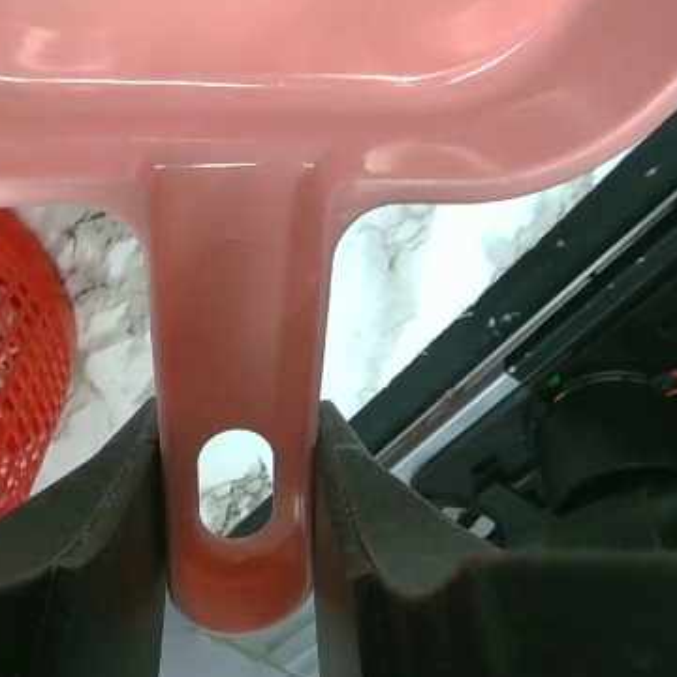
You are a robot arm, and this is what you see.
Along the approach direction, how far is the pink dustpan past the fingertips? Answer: ~3.2 centimeters
